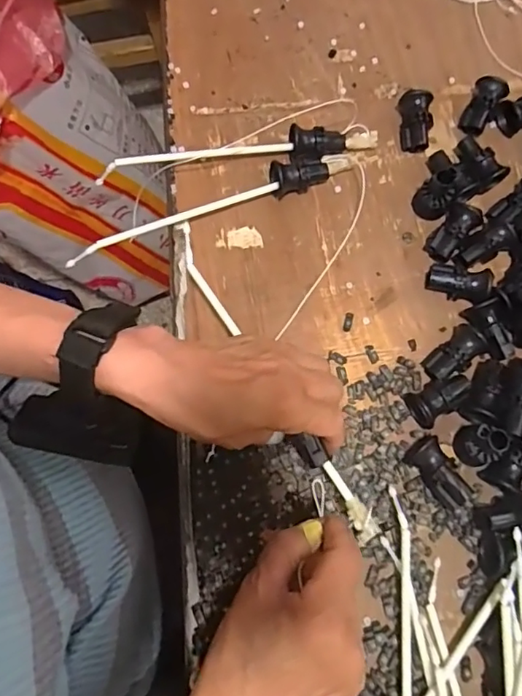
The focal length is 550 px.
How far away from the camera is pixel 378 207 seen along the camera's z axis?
0.452 meters

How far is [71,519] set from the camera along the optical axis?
376 millimetres

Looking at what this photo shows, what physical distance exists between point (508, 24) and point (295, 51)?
0.207 m

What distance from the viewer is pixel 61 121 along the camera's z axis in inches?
27.35

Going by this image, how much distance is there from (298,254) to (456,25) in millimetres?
279

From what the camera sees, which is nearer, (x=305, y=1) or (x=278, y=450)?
(x=278, y=450)

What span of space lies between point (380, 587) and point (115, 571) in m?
0.180

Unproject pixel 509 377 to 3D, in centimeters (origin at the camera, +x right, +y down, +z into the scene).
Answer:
(18.2, 2.0, 39.2)

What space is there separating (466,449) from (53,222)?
63.7 centimetres

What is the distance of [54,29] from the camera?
0.661 m

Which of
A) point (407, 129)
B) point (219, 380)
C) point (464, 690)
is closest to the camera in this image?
point (219, 380)

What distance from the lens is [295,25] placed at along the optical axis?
19.04 inches

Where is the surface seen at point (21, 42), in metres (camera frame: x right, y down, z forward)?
(-0.273, -0.351, 0.610)

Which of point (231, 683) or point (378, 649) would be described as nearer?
point (231, 683)

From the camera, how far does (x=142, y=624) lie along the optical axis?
15.40 inches

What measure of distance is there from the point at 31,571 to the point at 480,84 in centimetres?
48.0

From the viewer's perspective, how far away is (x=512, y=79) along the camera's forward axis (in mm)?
476

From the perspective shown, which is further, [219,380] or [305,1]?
[305,1]

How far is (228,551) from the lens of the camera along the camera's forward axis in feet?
1.288

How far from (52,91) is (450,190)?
524 mm

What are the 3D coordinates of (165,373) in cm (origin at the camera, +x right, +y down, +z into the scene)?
(-5.2, 1.3, 31.0)

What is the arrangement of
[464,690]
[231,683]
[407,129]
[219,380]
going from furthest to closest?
1. [407,129]
2. [464,690]
3. [219,380]
4. [231,683]

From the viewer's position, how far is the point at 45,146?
67.9 cm
